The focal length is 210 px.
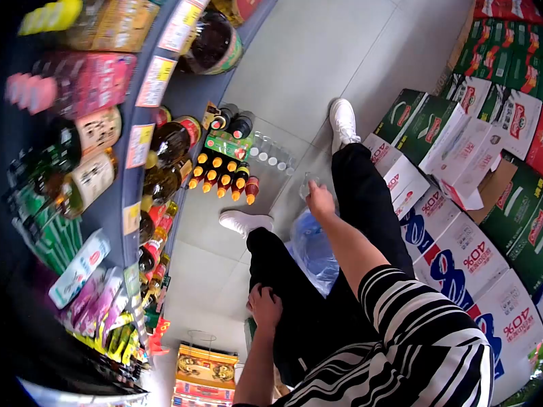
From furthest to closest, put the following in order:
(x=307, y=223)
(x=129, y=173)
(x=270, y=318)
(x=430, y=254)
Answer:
1. (x=307, y=223)
2. (x=430, y=254)
3. (x=270, y=318)
4. (x=129, y=173)

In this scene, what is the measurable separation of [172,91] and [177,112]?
0.08 m

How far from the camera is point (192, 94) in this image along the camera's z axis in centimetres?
63.7

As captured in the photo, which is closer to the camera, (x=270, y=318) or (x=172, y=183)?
(x=270, y=318)

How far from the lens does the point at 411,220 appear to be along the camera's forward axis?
0.67 meters

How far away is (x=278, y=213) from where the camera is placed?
103.3cm

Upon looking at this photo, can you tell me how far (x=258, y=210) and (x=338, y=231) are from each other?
0.62m

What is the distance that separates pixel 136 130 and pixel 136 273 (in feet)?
1.31

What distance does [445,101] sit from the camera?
64.2cm

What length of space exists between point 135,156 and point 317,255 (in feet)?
2.24

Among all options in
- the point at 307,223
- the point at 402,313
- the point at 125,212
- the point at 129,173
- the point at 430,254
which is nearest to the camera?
the point at 402,313

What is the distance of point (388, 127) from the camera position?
69.8cm

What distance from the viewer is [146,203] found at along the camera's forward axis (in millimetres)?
472

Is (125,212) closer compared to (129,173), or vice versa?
(129,173)

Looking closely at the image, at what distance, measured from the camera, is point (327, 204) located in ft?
1.79

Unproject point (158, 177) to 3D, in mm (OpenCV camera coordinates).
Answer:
(-316, -70, 520)

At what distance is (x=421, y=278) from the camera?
0.54 m

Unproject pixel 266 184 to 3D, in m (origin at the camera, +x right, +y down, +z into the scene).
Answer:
(-0.023, -0.087, 0.936)

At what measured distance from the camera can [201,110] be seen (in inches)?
27.13

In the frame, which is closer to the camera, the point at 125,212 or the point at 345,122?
the point at 125,212

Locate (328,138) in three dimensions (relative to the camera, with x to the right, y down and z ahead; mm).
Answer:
(240, -274, 832)

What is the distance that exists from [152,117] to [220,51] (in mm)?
207

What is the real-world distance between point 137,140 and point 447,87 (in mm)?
1193
